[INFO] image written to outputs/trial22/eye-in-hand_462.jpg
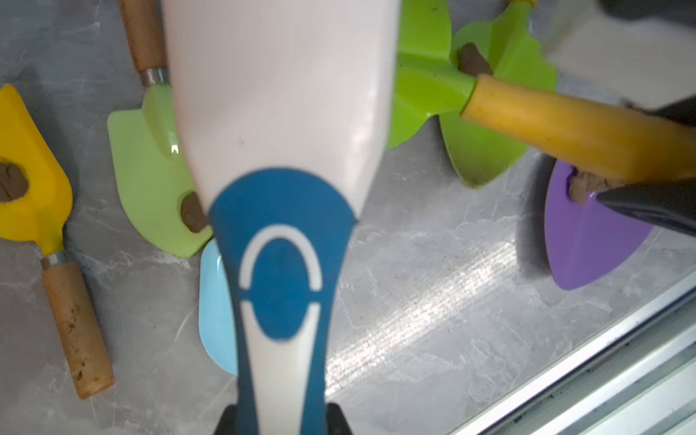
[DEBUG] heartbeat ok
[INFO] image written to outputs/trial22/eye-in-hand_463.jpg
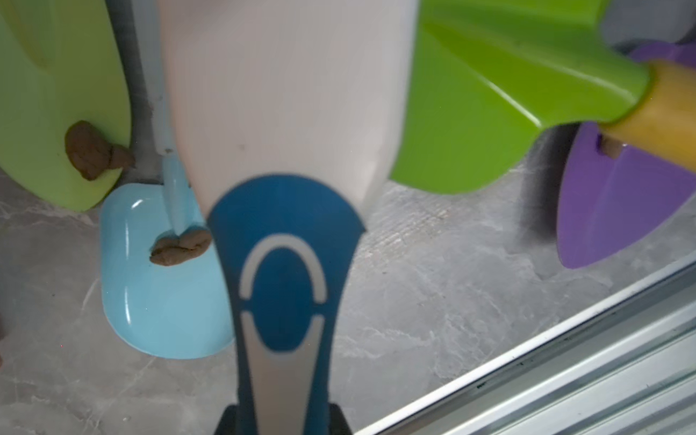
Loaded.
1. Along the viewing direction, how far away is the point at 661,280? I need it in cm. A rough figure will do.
24 cm
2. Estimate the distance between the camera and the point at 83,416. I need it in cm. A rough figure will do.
19 cm
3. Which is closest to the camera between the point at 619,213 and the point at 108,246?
the point at 108,246
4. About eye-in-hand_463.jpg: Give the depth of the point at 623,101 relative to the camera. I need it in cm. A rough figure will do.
9 cm
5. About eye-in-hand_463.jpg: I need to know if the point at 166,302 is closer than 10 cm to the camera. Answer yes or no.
no
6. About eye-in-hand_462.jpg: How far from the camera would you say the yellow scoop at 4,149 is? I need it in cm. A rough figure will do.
20 cm
